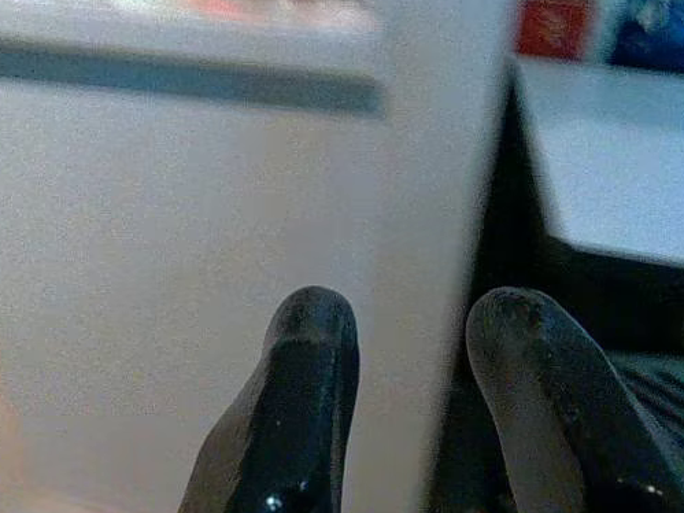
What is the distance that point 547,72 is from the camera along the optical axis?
0.865m

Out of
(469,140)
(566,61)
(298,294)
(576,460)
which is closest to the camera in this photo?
(576,460)

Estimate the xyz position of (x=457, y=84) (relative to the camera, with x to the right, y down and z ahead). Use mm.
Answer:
(96, -142, 457)

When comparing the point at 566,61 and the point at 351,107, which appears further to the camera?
the point at 566,61

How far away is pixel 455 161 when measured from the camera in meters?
0.488

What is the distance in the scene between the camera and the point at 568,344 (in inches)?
3.02

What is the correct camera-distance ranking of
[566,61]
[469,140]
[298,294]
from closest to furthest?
[298,294]
[469,140]
[566,61]

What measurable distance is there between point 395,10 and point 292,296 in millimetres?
415

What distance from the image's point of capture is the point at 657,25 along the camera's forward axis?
91.3 centimetres

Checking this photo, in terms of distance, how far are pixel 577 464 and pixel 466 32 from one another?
1.411 feet

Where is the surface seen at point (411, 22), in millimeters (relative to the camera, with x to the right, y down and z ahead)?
(57, -189, 452)

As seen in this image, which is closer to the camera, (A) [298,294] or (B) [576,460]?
(B) [576,460]

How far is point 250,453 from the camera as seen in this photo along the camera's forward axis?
0.062 meters

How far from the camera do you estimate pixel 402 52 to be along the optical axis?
463 mm

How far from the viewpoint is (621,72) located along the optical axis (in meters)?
0.909

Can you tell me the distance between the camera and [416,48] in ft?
1.502

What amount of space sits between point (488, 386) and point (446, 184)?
1.375ft

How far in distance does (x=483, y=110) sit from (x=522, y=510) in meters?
0.423

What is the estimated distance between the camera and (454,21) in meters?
0.435

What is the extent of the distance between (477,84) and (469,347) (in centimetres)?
38.6

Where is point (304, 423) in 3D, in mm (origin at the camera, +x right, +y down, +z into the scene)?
(-4, 20, 65)

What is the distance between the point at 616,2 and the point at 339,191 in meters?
0.674
